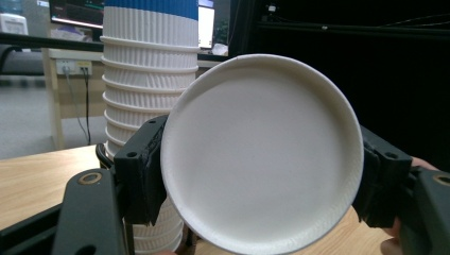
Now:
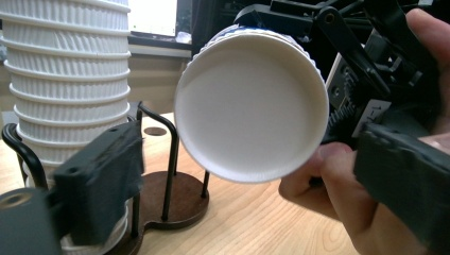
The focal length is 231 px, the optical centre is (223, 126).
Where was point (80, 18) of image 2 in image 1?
[165, 62]
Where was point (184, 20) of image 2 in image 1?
[218, 31]
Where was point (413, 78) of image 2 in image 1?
out of view
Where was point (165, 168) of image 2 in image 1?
hidden
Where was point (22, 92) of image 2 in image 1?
[116, 121]
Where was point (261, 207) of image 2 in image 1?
hidden
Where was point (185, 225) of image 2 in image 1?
hidden
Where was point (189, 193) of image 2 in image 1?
hidden
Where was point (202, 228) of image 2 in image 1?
hidden
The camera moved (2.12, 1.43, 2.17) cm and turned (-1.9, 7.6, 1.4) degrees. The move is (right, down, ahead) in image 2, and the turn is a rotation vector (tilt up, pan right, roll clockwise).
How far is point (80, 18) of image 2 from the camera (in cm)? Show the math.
In image 1: (165, 62)
Lens distortion: small
Corrected for the turn = (165, 62) rotated by (1.9, -7.6, -1.4) degrees = (129, 53)
Shift in x = 129 - 80 = 49 px
Pixels from centre = 129 - 223 = -94 px
Depth = (focal length × move right - pixels from centre × move ahead) / shift = (231 × 2.12 - (-94) × 2.17) / 49 = (489.72 - (-203.98)) / 49 = 693.7 / 49 = 14.2 cm
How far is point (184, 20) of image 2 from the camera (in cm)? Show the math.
In image 1: (218, 31)
Lens distortion: small
Corrected for the turn = (218, 31) rotated by (1.9, -7.6, -1.4) degrees = (184, 21)
Shift in y = 21 - 20 = 1 px, too small to triangulate
Estimated depth ≈ 216.1 cm
